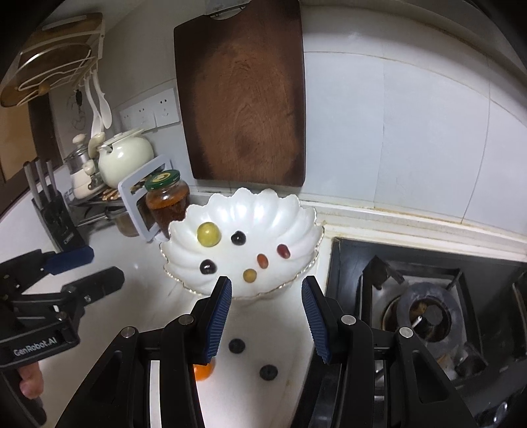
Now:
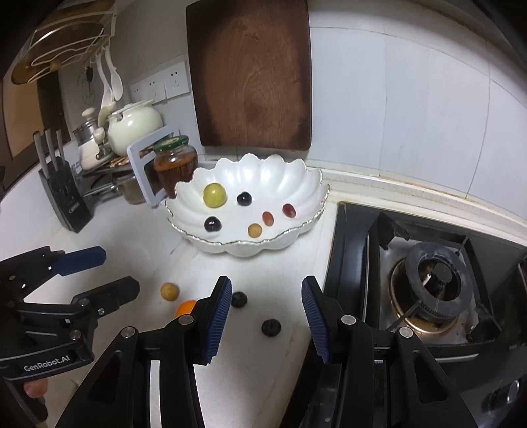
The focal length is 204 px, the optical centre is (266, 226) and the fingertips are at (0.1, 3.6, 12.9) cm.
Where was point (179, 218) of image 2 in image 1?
[174, 262]
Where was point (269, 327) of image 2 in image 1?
[267, 372]
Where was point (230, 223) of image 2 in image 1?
[225, 265]
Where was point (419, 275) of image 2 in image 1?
[410, 317]
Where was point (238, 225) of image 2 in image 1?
[233, 268]
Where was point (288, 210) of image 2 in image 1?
[282, 251]
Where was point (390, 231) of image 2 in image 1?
[384, 274]
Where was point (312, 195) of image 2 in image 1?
[306, 235]
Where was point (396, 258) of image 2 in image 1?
[390, 298]
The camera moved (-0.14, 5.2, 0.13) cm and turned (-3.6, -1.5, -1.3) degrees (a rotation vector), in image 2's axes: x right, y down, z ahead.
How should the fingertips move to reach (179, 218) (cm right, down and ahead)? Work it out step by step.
In image 1: (174, 262)
Lens distortion: too large to triangulate
Depth ~ 32.3 cm
Right of the camera ~ -14.8 cm
Down from the camera ~ -1.4 cm
From the fingertips = (right, down, depth) - fingertips = (-14.8, -1.4, 32.3) - (0.1, 3.6, 12.9) = (-14.9, -5.0, 19.4) cm
Would the fingertips close on that exact spot? no
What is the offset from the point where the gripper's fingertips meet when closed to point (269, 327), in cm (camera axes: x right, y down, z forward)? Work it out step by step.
In image 1: (267, 372)
Lens distortion: too large to triangulate
Depth ~ 21.1 cm
Right of the camera ~ 0.4 cm
Down from the camera ~ 11.5 cm
From the fingertips = (right, down, depth) - fingertips = (0.4, 11.5, 21.1) - (0.1, 3.6, 12.9) = (0.3, 7.9, 8.2) cm
Would the fingertips close on that exact spot? no
